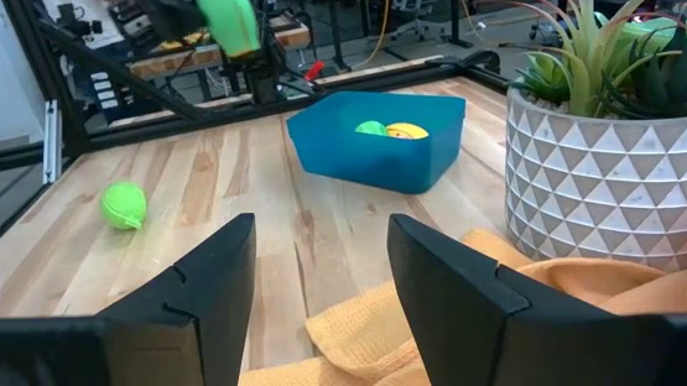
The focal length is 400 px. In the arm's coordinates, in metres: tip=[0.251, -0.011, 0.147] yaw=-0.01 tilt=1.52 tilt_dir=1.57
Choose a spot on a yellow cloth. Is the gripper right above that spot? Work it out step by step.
Yellow cloth: at (360, 334)
Going straight down, the gripper lands: below the image
Gap right in the image ≈ 0.007 m
Gap up in the image ≈ 0.106 m
Image right, in the arm's axes = (cos(yaw), sin(yaw)) = (cos(-0.01), sin(-0.01)) = (1.000, -0.010)
Image up, in the arm's axes = (-sin(yaw), cos(yaw)) = (0.010, 1.000)
Move = gap right · image right + gap up · image up = 0.007 · (1.000, -0.010) + 0.106 · (0.010, 1.000) = (0.008, 0.106) m
Goal = tip + move = (0.251, -0.011) + (0.008, 0.106) = (0.259, 0.095) m
Length of the move = √(0.008² + 0.106²) = 0.106 m
Lined up (within 0.02 m)? 0.106 ≥ 0.02, so no
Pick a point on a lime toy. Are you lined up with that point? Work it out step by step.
Lime toy: at (124, 202)
Going straight down, the gripper lands: below the image
Gap right in the image ≈ -0.230 m
Gap up in the image ≈ 0.308 m
Image right, in the arm's axes = (cos(yaw), sin(yaw)) = (cos(-0.01), sin(-0.01)) = (1.000, -0.010)
Image up, in the arm's axes = (-sin(yaw), cos(yaw)) = (0.010, 1.000)
Move = gap right · image right + gap up · image up = -0.230 · (1.000, -0.010) + 0.308 · (0.010, 1.000) = (-0.227, 0.310) m
Goal = tip + move = (0.251, -0.011) + (-0.227, 0.310) = (0.024, 0.299) m
Length of the move = √((-0.227)² + 0.310²) = 0.384 m
Lined up (within 0.02 m)? 0.384 ≥ 0.02, so no
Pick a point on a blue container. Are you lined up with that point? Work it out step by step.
Blue container: at (393, 163)
Going straight down, the gripper lands: below the image
Gap right in the image ≈ 0.070 m
Gap up in the image ≈ 0.287 m
Image right, in the arm's axes = (cos(yaw), sin(yaw)) = (cos(-0.01), sin(-0.01)) = (1.000, -0.010)
Image up, in the arm's axes = (-sin(yaw), cos(yaw)) = (0.010, 1.000)
Move = gap right · image right + gap up · image up = 0.070 · (1.000, -0.010) + 0.287 · (0.010, 1.000) = (0.073, 0.286) m
Goal = tip + move = (0.251, -0.011) + (0.073, 0.286) = (0.324, 0.275) m
Length of the move = √(0.073² + 0.286²) = 0.295 m
Lined up (within 0.02 m)? 0.295 ≥ 0.02, so no
